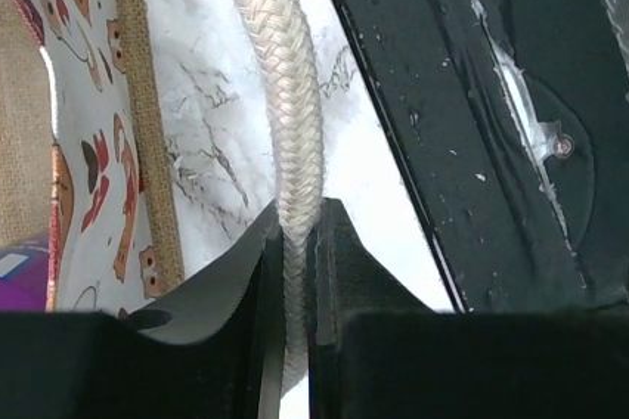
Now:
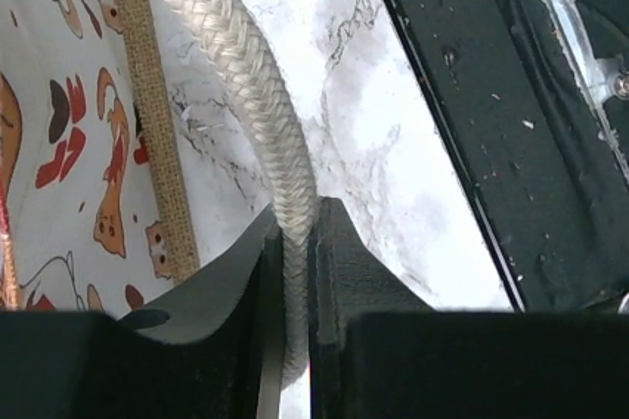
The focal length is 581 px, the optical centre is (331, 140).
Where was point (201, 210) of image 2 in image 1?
[190, 250]
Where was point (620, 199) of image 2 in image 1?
[556, 243]
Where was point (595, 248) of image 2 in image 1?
[535, 284]
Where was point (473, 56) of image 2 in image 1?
[434, 117]
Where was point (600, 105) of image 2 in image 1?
[541, 162]
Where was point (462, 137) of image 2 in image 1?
[424, 188]
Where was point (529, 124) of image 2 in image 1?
[481, 177]
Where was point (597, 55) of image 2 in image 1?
[539, 119]
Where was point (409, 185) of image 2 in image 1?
[377, 229]
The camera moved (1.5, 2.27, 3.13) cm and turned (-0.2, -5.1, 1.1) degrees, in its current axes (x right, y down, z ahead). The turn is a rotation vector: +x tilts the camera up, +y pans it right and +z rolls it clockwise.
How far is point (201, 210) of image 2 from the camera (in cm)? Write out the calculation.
Same point in image 1: (190, 250)
Lens distortion: small
With the camera's turn undone = (190, 250) rotated by (0.2, 5.1, -1.1) degrees = (246, 248)
Shift in x = 246 - 201 = 45 px
Pixels from centre = 246 - 331 = -85 px
Depth = (focal length * move right - pixels from centre * move ahead) / shift = (581 * 1.5 - (-85) * 3.13) / 45 = (871.5 - (-266.05)) / 45 = 1137.55 / 45 = 25.3 cm
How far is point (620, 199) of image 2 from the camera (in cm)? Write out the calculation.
Same point in image 1: (556, 243)
Lens distortion: small
With the camera's turn undone = (556, 243) rotated by (0.2, 5.1, -1.1) degrees = (620, 240)
Shift in y = 240 - 199 = 41 px
Pixels from centre = 240 - 140 = 100 px
Depth = (focal length * move down - pixels from centre * move ahead) / shift = (581 * 2.27 - 100 * 3.13) / 41 = (1318.87 - 313) / 41 = 1005.87 / 41 = 24.5 cm
